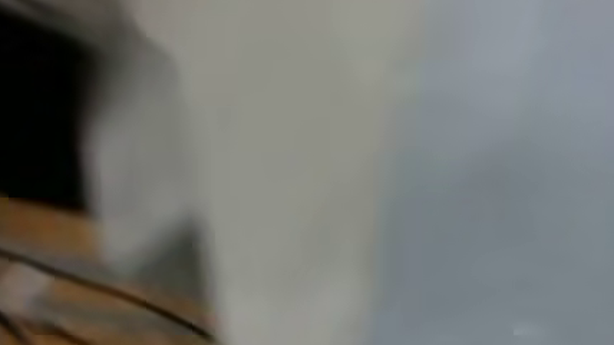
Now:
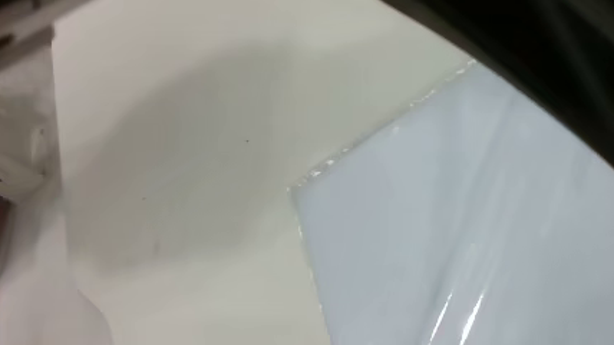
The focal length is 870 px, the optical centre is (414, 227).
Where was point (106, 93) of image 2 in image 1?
out of view
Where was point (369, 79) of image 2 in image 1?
out of view
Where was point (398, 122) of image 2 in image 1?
out of view
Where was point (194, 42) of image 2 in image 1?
out of view
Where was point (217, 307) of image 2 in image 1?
[259, 13]
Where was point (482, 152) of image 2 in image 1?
out of view
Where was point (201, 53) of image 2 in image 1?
out of view
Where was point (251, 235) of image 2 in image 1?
out of view
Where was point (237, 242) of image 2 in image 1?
out of view
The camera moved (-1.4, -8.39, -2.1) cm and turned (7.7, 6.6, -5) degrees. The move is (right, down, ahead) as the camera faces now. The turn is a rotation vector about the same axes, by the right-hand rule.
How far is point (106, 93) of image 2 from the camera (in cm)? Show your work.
In image 1: out of view, so can't triangulate
Depth ≈ 50.7 cm
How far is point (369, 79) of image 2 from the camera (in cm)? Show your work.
In image 1: out of view, so can't triangulate
Depth ≈ 39.3 cm
